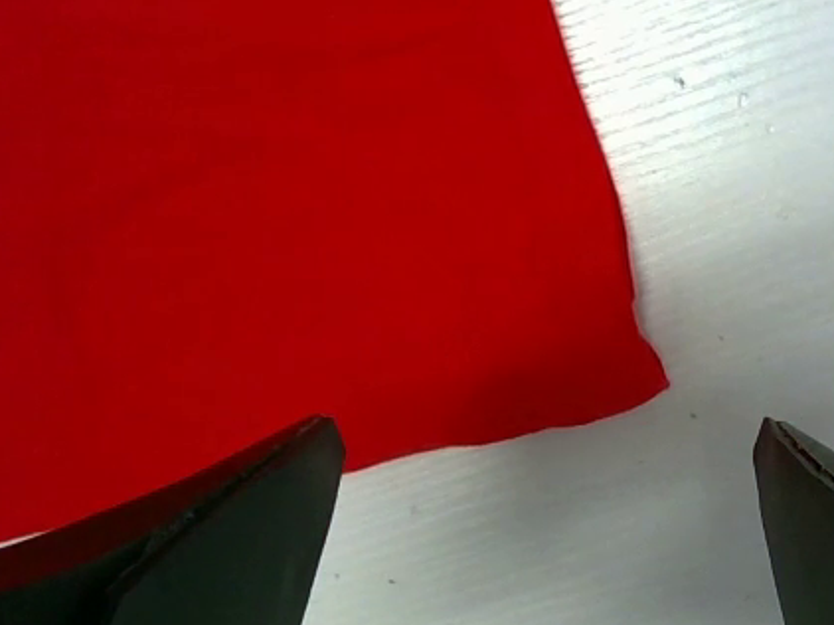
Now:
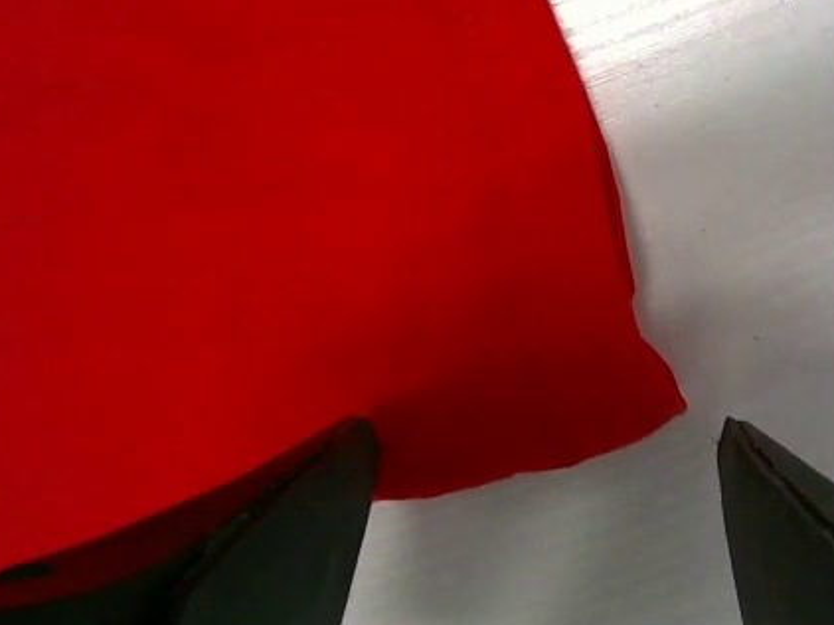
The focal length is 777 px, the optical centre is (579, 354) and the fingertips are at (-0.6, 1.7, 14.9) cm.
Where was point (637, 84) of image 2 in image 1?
[641, 157]
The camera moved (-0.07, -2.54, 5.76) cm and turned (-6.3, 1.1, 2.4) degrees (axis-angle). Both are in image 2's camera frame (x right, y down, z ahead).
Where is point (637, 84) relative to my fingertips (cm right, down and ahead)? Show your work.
Same point in image 1: (641, 157)
Lens distortion: small, but the shift is too small to rely on once the turn is undone
Depth by eye ≈ 13.5 cm
Right of the camera = (x − centre x) × depth ÷ focal length = (637 − 579) × 13.5 ÷ 777 = 1.0 cm
Down from the camera = (y − centre y) × depth ÷ focal length = (84 − 354) × 13.5 ÷ 777 = -4.7 cm
Offset = (right, down, depth) − fingertips = (1.0, -4.7, 13.5) − (-0.6, 1.7, 14.9) = (1.6, -6.4, -1.4) cm
Between the fingers? no
